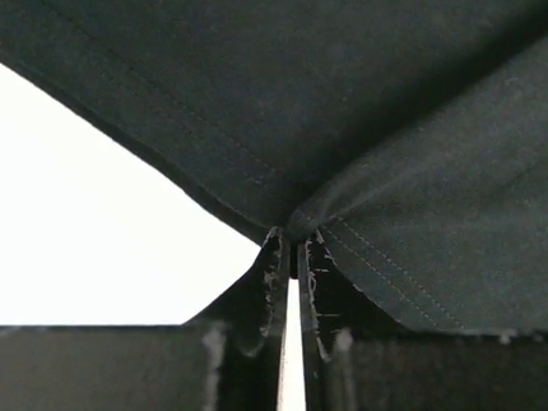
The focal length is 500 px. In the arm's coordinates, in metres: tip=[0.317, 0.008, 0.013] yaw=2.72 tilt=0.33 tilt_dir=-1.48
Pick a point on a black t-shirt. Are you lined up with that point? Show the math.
Black t-shirt: pixel (398, 63)
Going straight down, the gripper lands at: (294, 221)
Offset right in the picture: about 0.026 m
Offset up in the picture: about 0.052 m
Picture right, in the arm's axes = (cos(yaw), sin(yaw)) = (cos(2.72), sin(2.72)) = (-0.912, 0.409)
Picture up, in the arm's axes = (-sin(yaw), cos(yaw)) = (-0.409, -0.912)
Move = offset right * picture right + offset up * picture up = 0.026 * (-0.912, 0.409) + 0.052 * (-0.409, -0.912) = (-0.045, -0.037) m
Target = tip + move = (0.317, 0.008) + (-0.045, -0.037) = (0.272, -0.029) m
Length of the move = sqrt((-0.045)^2 + (-0.037)^2) = 0.058 m
Lined up (within 0.02 m)? 0.058 >= 0.02, so no
